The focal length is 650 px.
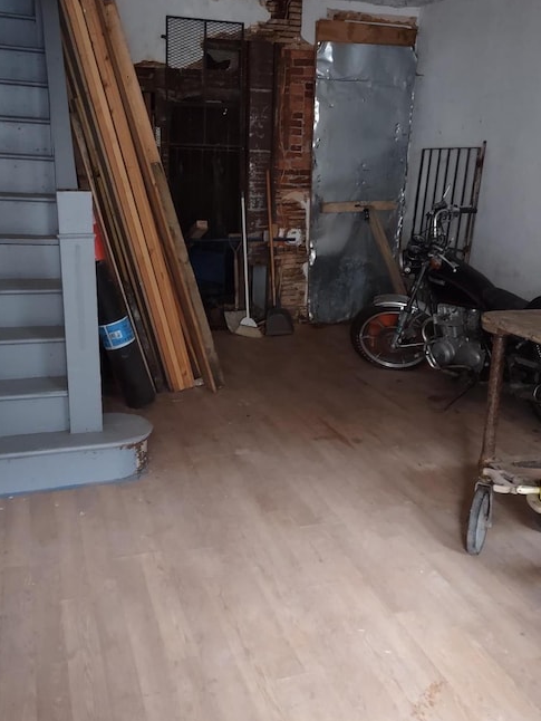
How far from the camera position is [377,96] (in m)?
5.26

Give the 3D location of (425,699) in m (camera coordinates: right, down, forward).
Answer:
(0.42, 0.91, 1.80)

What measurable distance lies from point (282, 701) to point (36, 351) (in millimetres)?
1873

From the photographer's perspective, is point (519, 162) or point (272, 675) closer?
point (272, 675)

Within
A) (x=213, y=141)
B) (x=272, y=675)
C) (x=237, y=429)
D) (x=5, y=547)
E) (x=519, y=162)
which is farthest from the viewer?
(x=213, y=141)

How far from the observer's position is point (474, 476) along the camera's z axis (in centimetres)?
303

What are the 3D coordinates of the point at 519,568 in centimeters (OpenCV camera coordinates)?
(90, 75, 238)

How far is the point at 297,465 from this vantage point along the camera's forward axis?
3.10 meters

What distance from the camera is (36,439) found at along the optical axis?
9.21 ft

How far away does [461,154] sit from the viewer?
481 centimetres

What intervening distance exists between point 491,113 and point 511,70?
30cm

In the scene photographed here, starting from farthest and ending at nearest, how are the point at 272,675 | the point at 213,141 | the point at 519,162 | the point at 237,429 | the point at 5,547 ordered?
the point at 213,141, the point at 519,162, the point at 237,429, the point at 5,547, the point at 272,675

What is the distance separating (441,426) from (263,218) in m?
2.45

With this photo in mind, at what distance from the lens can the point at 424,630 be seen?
206 cm

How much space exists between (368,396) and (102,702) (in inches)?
101

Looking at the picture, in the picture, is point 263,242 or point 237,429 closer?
point 237,429

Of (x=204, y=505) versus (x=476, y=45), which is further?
(x=476, y=45)

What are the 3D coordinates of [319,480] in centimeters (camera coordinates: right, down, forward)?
(22, 54, 297)

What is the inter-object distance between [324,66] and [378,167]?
0.93 metres

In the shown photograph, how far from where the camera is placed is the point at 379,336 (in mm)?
4611

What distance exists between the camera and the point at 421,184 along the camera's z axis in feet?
17.6

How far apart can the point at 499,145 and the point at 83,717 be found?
13.4 ft

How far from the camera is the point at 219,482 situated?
2.92 metres
